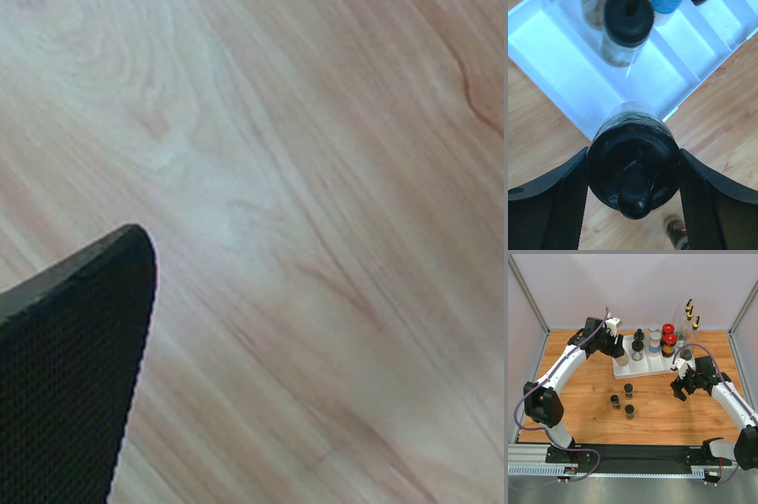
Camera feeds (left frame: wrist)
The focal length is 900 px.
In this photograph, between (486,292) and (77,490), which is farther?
(486,292)

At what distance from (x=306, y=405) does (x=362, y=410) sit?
1.7 cm

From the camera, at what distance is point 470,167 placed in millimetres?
249

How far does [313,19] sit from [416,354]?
0.103 m

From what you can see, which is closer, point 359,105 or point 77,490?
point 77,490

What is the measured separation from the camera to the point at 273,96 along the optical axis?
25.2cm

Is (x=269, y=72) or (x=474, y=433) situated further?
(x=474, y=433)

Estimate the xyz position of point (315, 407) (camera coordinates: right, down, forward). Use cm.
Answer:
(2.0, 4.6, 27.8)

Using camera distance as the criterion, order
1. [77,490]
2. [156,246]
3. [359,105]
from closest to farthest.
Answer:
[77,490] → [359,105] → [156,246]

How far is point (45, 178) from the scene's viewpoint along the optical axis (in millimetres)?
270

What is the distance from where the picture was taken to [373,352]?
0.270 meters

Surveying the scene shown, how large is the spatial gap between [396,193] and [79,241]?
0.093 meters

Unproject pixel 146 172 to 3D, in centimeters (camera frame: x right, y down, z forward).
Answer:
(-2.9, -2.3, 26.5)

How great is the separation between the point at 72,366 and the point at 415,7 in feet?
0.517

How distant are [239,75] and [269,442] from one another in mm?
112

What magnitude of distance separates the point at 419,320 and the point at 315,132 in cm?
6.3

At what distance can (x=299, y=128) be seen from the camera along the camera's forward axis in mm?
254

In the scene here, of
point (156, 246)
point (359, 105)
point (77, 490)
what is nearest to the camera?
point (77, 490)

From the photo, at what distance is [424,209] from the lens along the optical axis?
25.5 cm

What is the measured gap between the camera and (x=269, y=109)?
254 millimetres

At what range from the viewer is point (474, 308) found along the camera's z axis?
0.858ft

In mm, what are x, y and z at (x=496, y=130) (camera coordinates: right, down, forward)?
(69, -34, 245)

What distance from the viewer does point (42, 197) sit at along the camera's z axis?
0.892 feet
